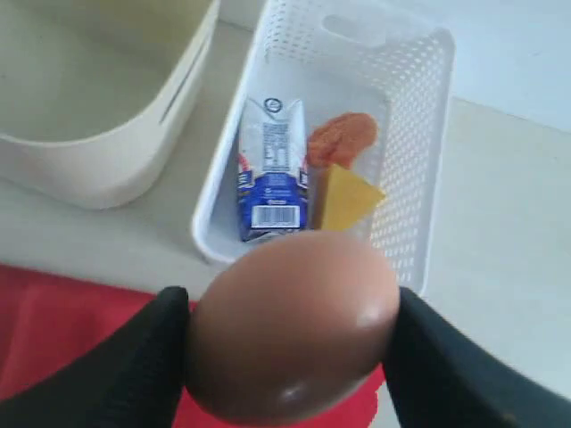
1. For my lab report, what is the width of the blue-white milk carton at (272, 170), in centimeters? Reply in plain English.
The width across the blue-white milk carton at (272, 170) works out to 5.0 cm.
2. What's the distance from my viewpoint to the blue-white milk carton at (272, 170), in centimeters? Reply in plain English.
The depth of the blue-white milk carton at (272, 170) is 30.9 cm.
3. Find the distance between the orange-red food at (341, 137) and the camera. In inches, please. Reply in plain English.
The camera is separated from the orange-red food at (341, 137) by 14.0 in.
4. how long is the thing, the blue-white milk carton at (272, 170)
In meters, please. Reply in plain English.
The length of the blue-white milk carton at (272, 170) is about 0.102 m.
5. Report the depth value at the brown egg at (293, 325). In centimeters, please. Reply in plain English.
Looking through the camera, the brown egg at (293, 325) is about 9.1 cm away.
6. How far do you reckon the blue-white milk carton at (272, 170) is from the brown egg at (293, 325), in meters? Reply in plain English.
The direct distance between the blue-white milk carton at (272, 170) and the brown egg at (293, 325) works out to 0.223 m.
